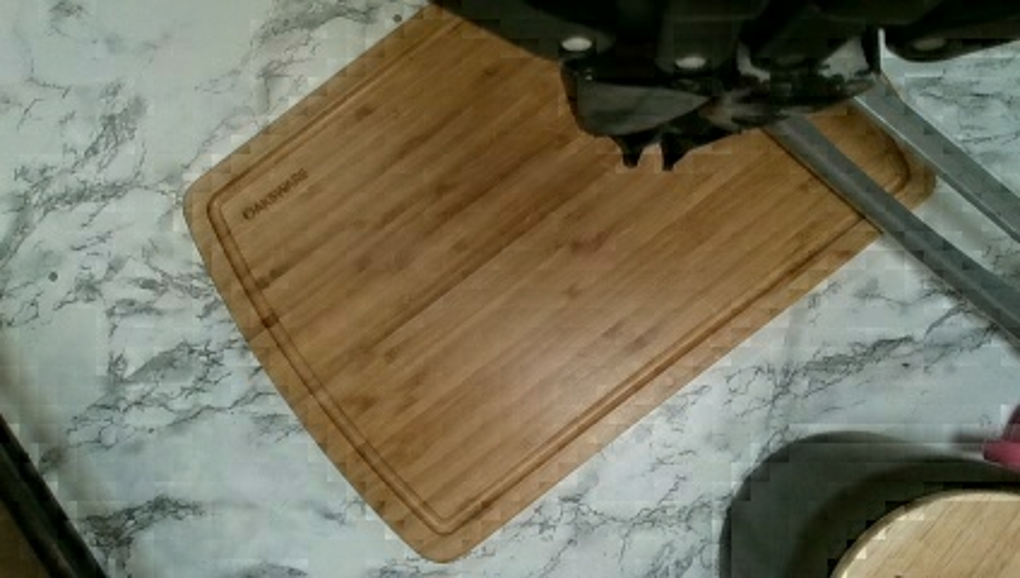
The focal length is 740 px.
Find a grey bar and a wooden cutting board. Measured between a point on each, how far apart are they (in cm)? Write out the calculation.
Grey bar: at (891, 217), depth: about 44.0 cm
Wooden cutting board: at (542, 299), depth: about 46.6 cm
Gap in the image plane: about 21.1 cm
Depth gap = 46.6 - 44.0 = 2.6 cm
Straight-line distance = sqrt(gap in the image plane^2 + depth gap^2) = sqrt(21.1^2 + 2.6^2) = 21.3 cm
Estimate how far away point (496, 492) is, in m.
0.460
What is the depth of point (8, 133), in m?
0.516
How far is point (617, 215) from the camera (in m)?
0.469
